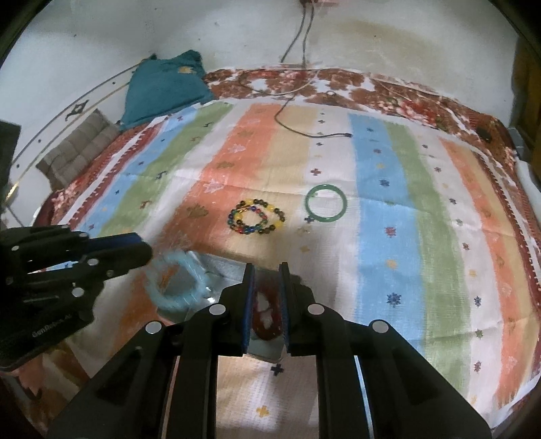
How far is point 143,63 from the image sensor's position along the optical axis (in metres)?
0.735

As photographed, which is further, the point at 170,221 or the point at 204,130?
the point at 204,130

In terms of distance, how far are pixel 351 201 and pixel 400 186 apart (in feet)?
0.424

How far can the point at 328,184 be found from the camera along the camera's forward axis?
0.375 m

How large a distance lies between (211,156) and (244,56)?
2.502 ft

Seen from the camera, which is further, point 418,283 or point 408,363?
point 418,283

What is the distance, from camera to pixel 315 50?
0.697 m

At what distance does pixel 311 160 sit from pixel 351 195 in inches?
4.80

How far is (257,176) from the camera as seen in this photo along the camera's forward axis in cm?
40.4

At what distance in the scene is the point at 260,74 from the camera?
782 mm

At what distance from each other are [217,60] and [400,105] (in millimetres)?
922

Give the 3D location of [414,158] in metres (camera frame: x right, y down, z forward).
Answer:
(0.372, -0.161, 0.424)

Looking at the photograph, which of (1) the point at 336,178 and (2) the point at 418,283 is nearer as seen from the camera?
(2) the point at 418,283

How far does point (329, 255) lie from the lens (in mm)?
289

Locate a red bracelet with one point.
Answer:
[267,324]

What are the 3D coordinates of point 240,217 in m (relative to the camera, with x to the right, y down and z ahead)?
(-0.048, -0.007, 0.344)

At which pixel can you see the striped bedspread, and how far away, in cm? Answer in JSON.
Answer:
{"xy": [382, 209], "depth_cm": 32.8}

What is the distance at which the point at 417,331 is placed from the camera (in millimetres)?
201

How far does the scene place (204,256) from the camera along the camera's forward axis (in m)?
0.234
